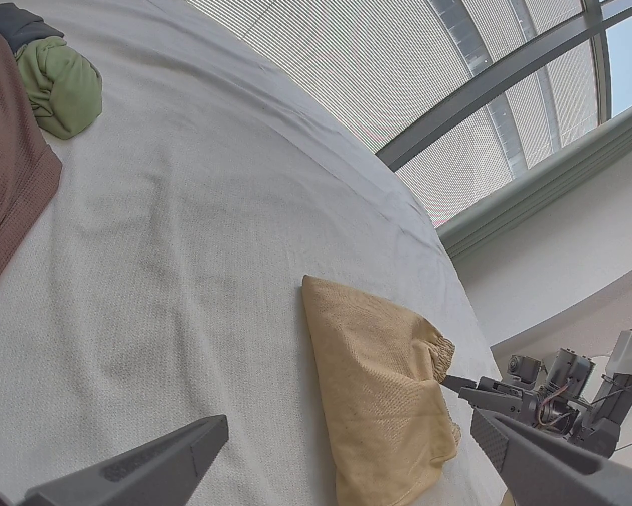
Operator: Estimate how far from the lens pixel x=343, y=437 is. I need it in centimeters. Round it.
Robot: Pixel x=343, y=437 has a depth from the camera of 17 centimeters.
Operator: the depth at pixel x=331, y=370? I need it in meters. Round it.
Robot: From where the picture was taken, pixel x=331, y=370 is about 0.22 meters away.
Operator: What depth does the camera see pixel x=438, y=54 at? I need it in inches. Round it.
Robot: The estimated depth of pixel x=438, y=54 from the camera is 41 inches.
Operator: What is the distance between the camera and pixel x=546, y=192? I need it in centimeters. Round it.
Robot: In camera coordinates, pixel x=546, y=192 has a depth of 145 centimeters.
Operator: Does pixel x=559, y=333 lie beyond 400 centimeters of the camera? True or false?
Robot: false
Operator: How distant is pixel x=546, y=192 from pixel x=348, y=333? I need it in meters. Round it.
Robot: Between pixel x=348, y=333 and pixel x=546, y=192, the distance is 2.10 meters.
